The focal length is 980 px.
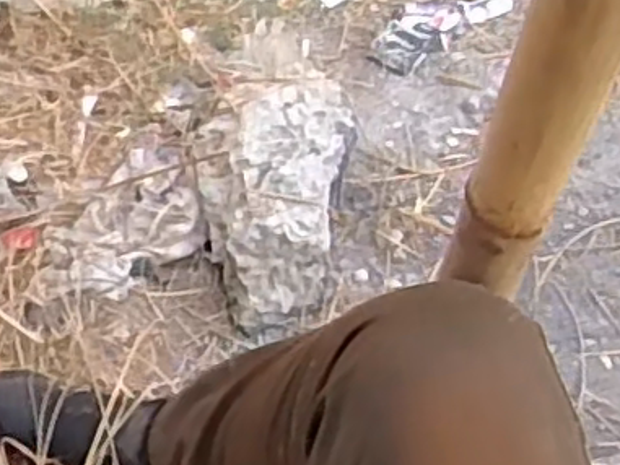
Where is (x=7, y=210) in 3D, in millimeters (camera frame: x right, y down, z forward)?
(-316, -23, 1007)

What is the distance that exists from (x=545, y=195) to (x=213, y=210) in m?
0.569

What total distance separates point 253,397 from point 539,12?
1.042 ft

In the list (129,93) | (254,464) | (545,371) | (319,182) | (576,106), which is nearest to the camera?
(576,106)

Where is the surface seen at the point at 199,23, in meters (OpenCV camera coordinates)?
(-0.136, -0.256, 1.185)

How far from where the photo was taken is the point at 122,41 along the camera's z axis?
1148 mm

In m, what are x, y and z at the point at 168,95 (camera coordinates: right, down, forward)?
(-0.166, -0.162, 1.137)

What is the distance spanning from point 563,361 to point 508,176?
56.8 centimetres

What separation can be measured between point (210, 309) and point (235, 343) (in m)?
0.047

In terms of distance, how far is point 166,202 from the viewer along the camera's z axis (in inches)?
40.08

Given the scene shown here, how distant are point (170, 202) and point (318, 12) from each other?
1.182ft

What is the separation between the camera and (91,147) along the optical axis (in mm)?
1080

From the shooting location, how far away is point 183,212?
3.330 ft

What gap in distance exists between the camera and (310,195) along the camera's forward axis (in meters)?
0.927

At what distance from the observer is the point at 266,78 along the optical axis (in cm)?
109.0

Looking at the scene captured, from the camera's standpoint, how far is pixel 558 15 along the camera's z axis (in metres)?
0.375

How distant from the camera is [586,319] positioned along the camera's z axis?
1007mm

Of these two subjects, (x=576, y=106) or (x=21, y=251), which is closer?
(x=576, y=106)

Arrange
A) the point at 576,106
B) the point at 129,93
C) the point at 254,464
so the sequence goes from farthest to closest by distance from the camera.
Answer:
the point at 129,93, the point at 254,464, the point at 576,106

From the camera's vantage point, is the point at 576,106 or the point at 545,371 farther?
the point at 545,371

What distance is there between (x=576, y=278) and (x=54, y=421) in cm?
55.3

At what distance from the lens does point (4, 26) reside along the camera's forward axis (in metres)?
1.143

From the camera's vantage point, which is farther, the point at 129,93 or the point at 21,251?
the point at 129,93
